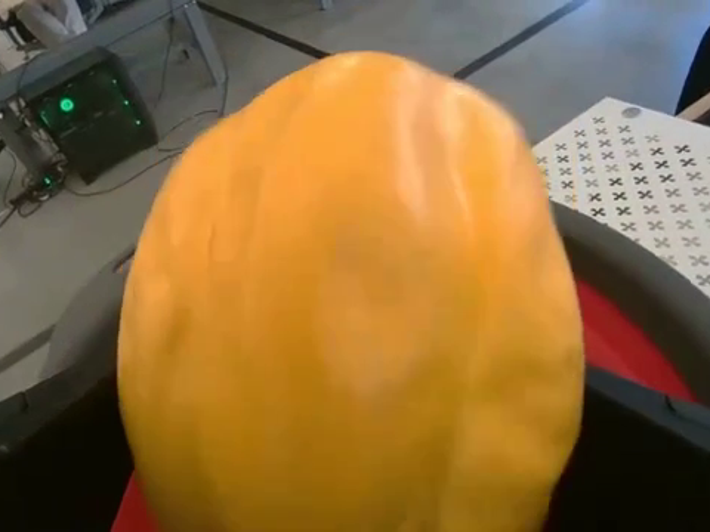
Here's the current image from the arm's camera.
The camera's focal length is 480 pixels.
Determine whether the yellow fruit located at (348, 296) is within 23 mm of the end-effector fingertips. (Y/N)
N.
